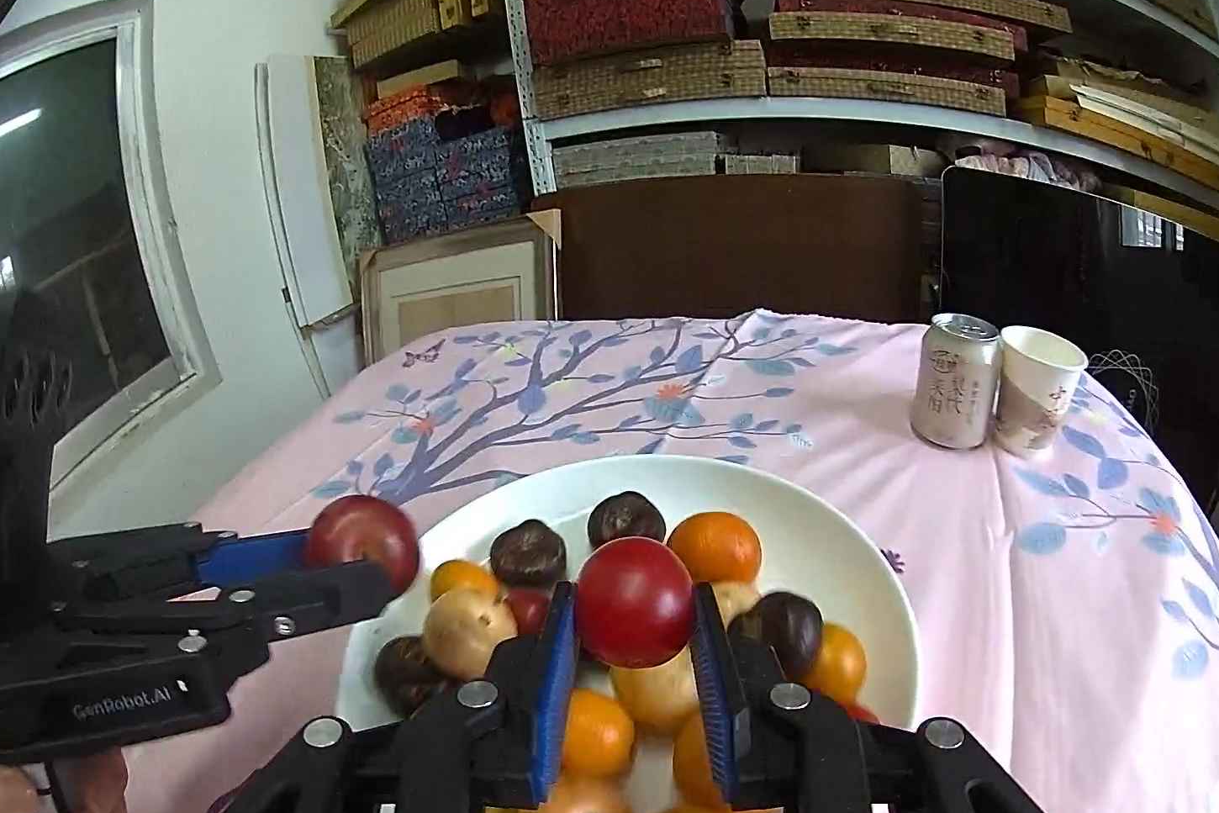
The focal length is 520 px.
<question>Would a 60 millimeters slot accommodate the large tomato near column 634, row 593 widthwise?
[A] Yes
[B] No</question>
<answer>[A] Yes</answer>
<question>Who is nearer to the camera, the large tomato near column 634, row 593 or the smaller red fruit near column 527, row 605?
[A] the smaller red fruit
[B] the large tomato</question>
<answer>[B] the large tomato</answer>
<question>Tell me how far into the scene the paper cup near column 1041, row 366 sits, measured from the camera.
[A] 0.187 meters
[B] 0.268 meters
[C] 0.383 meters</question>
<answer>[B] 0.268 meters</answer>
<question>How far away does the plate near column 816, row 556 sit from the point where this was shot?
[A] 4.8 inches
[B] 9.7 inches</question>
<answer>[B] 9.7 inches</answer>
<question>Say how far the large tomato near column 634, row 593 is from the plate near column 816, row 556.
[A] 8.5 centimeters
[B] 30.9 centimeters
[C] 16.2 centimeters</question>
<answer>[C] 16.2 centimeters</answer>
